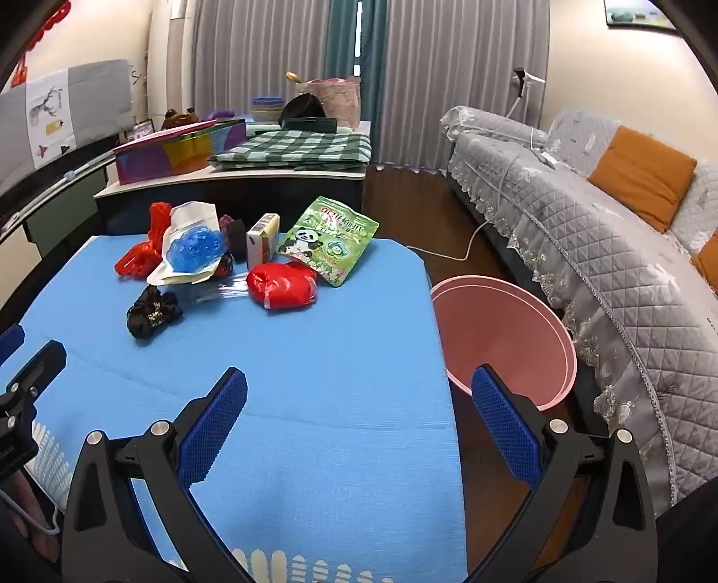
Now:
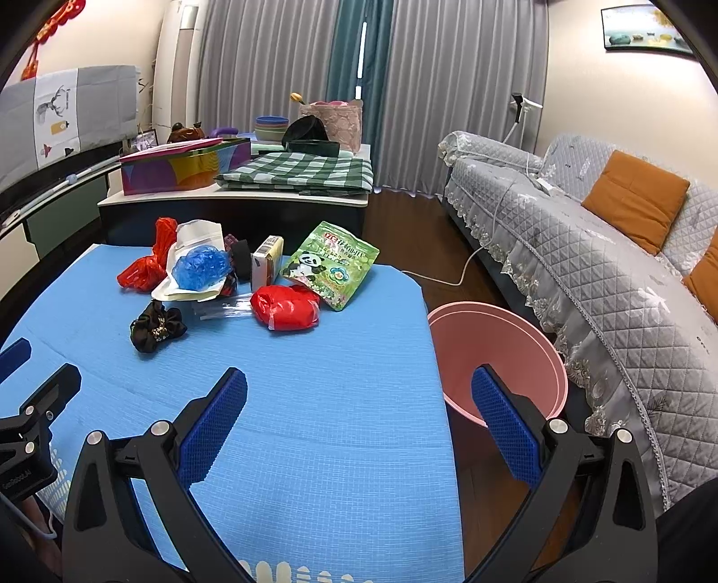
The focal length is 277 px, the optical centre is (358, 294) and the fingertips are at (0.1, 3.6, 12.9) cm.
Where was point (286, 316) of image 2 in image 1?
[282, 293]
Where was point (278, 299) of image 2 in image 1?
[273, 277]
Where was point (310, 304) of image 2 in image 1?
[307, 281]
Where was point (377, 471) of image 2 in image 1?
[380, 454]
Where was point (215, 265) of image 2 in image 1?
[209, 245]
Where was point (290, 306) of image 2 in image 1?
[286, 283]
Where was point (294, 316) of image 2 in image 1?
[290, 293]
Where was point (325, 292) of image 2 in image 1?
[322, 268]
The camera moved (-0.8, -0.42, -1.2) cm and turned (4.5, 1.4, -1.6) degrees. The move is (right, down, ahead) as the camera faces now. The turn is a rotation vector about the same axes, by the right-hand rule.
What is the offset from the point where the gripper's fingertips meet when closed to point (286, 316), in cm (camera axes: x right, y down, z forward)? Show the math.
Match in image 1: (282, 293)
Lens distortion: too large to triangulate
Depth ≈ 29.5 cm
Right of the camera ≈ -7.9 cm
Down from the camera ≈ 2.4 cm
From the fingertips = (right, down, depth) − fingertips = (-7.9, 2.4, 29.5) − (0.1, 3.6, 12.9) = (-8.0, -1.2, 16.6) cm
Between the fingers? no
